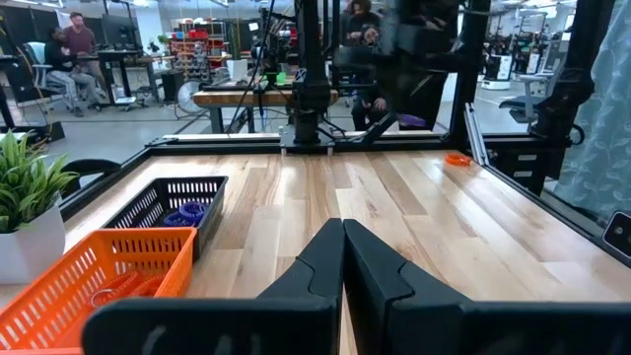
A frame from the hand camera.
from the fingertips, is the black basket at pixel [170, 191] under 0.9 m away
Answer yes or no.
yes
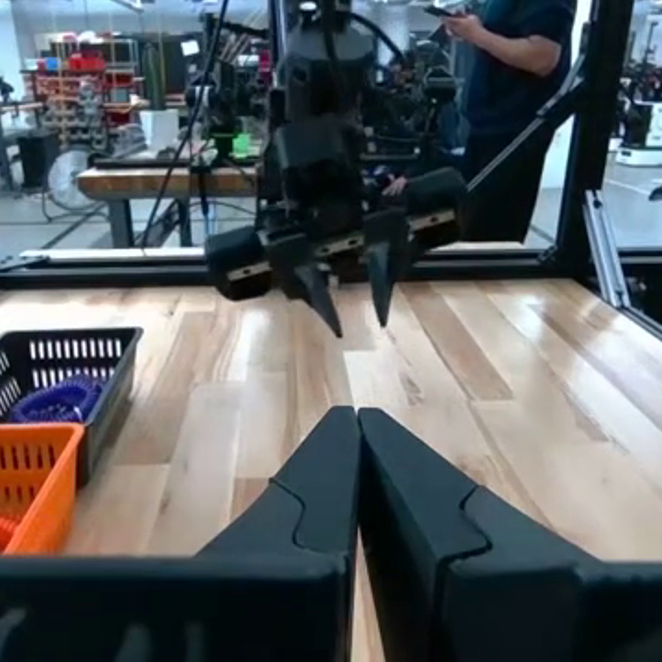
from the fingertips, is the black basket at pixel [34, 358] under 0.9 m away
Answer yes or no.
yes
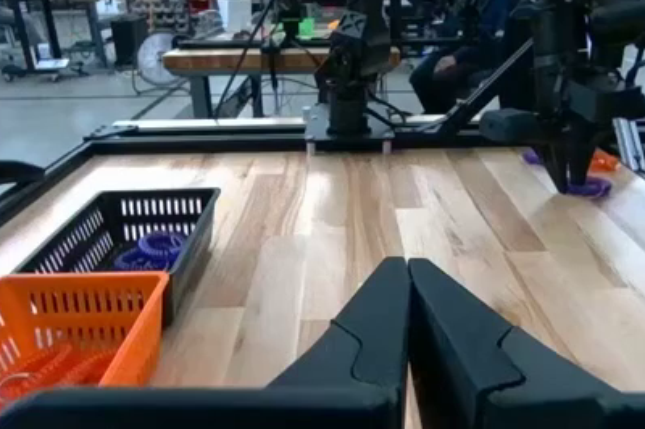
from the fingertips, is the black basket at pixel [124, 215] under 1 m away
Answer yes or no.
yes
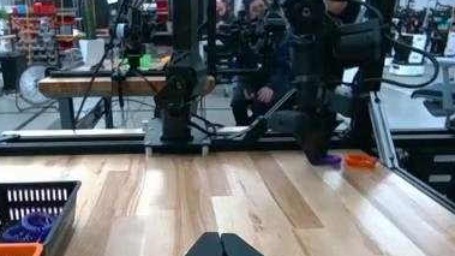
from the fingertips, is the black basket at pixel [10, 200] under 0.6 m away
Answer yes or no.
yes
